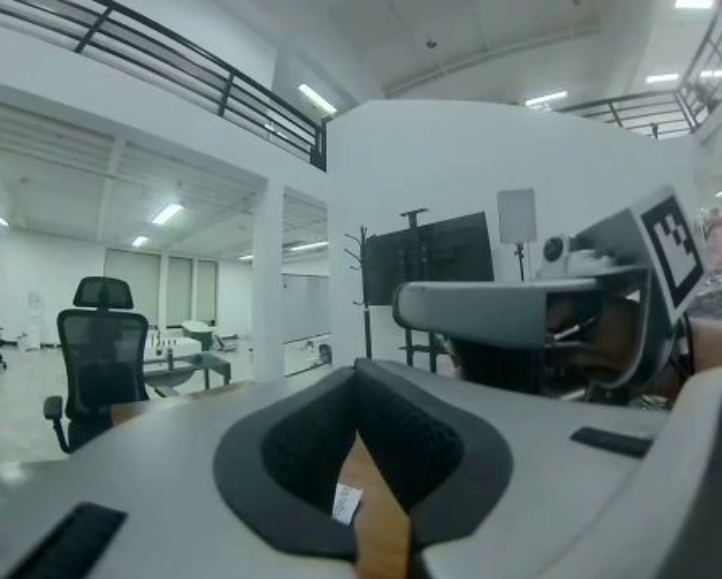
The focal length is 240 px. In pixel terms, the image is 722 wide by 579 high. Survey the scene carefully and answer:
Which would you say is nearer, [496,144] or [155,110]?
[155,110]

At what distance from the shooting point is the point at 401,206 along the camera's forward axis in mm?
2511

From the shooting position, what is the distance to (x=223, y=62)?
1.751 meters

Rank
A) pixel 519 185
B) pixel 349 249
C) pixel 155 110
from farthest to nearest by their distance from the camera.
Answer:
1. pixel 349 249
2. pixel 519 185
3. pixel 155 110

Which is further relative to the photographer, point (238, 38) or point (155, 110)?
point (238, 38)

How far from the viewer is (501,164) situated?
1.954 meters

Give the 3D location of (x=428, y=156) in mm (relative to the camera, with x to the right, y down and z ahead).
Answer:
(748, -1418, 2326)

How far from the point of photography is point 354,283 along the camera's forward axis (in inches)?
111.66

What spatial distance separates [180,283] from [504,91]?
32.156ft

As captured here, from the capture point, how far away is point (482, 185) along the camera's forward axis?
2063 millimetres

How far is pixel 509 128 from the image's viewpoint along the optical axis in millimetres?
1874

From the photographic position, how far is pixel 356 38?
11.156 ft

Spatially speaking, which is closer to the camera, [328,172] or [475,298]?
[475,298]

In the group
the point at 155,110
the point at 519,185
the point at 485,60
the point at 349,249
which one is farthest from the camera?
the point at 485,60

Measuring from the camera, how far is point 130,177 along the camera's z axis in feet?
6.769

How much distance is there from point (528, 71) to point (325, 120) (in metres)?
5.279

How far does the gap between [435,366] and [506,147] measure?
6.964 ft

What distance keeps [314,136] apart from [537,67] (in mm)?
5686

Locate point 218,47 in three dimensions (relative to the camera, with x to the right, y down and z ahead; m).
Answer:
(-1.709, -2.788, 1.757)

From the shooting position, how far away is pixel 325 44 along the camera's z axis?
3.081 metres

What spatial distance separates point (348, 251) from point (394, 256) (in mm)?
662

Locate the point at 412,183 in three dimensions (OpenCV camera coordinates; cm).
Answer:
(56.9, -113.1, 243.5)

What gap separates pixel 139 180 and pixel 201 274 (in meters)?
3.496
